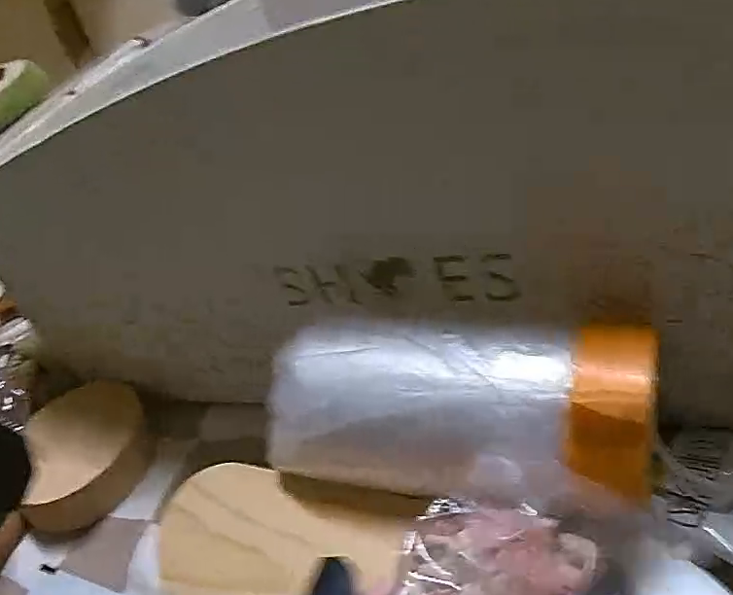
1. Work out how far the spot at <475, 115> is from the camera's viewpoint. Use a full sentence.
The distance between the lens and the spot at <475, 115> is 11.1 cm.
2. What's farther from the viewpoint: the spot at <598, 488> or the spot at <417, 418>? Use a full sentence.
Between the spot at <598, 488> and the spot at <417, 418>, the object deeper in the scene is the spot at <417, 418>.
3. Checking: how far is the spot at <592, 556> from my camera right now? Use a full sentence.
From the lens, the spot at <592, 556> is about 9.8 cm away.
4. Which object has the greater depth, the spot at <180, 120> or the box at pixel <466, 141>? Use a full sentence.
Of the spot at <180, 120> and the box at pixel <466, 141>, the one with the larger depth is the spot at <180, 120>.
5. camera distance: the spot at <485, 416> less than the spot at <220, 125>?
yes
